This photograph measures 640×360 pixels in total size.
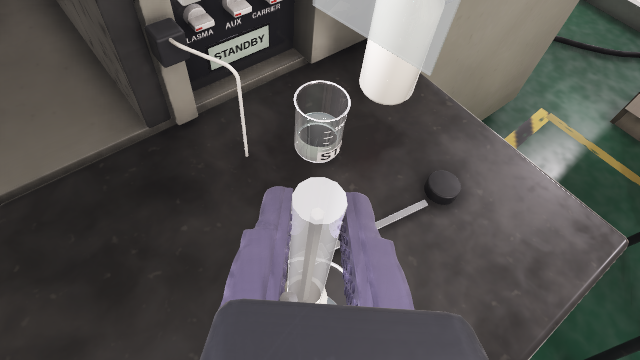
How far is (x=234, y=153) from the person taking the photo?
44.4 cm

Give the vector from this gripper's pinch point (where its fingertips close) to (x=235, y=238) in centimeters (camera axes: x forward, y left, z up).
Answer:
(22.0, 7.9, -4.4)

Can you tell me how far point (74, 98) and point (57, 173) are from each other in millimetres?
100

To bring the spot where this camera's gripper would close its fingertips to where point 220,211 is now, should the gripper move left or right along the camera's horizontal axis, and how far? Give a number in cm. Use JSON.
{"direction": "left", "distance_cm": 9.7}

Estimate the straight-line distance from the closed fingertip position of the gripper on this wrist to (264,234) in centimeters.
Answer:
4.6

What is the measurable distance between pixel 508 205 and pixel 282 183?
0.797ft

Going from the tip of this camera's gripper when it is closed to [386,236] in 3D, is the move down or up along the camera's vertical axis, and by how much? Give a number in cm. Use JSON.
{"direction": "down", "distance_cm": 4.4}

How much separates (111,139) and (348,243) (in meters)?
0.386

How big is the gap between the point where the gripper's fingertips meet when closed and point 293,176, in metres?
0.266

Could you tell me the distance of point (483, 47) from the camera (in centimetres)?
85.7

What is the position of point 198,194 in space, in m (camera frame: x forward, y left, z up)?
(0.411, 0.123, -0.015)

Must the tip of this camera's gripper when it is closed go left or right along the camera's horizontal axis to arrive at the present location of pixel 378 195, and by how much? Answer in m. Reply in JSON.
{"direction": "right", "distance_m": 0.063}

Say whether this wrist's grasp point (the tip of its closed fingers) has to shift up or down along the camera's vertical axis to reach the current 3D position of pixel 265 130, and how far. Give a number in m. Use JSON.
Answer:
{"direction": "up", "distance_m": 0.068}

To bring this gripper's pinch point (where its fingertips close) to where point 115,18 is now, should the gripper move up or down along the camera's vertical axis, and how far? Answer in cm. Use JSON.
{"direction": "up", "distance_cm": 14.5}

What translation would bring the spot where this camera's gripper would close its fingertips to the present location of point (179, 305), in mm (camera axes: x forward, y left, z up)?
(181, 120, -97)

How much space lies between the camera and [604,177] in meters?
1.255

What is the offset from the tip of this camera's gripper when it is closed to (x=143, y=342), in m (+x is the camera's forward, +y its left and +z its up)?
(0.162, 0.142, -0.121)

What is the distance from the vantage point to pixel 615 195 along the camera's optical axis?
121.9 centimetres

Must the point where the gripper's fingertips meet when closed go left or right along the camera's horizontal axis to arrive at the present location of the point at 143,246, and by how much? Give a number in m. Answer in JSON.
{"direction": "left", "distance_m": 0.162}

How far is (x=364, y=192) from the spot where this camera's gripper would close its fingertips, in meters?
0.265
